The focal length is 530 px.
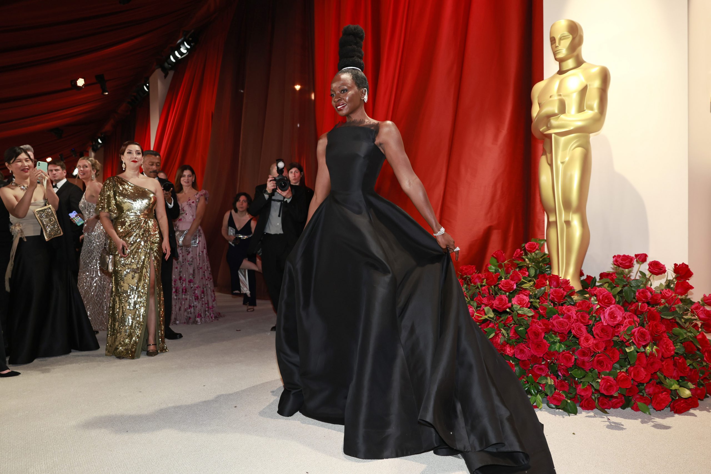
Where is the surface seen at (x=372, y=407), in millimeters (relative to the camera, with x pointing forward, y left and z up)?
(1902, -62, -613)

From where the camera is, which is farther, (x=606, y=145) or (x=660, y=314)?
(x=606, y=145)

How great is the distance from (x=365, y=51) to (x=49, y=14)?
2.56 metres

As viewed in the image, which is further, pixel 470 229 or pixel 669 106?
pixel 470 229

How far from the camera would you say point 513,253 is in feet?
12.2

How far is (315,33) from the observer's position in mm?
5594

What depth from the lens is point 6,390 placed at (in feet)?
9.31

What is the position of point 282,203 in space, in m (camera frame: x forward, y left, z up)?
(4.29, 0.60, 0.27)

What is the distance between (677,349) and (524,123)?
189 centimetres

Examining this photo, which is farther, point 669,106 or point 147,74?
point 147,74

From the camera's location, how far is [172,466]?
184cm

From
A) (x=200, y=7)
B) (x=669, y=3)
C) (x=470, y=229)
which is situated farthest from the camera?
(x=200, y=7)

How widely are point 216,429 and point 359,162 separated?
1272 millimetres

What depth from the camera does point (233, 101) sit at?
732 cm

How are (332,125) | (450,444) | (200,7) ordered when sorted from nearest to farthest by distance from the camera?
(450,444)
(332,125)
(200,7)

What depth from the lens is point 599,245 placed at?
11.1 feet

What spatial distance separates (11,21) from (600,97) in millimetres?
4095

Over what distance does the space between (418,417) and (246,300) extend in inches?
168

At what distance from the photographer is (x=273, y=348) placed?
3.76m

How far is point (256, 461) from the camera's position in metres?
1.89

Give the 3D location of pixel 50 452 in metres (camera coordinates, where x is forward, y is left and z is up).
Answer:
(1.98, 1.14, -0.81)

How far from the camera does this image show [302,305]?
2262mm

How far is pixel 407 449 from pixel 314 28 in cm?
499
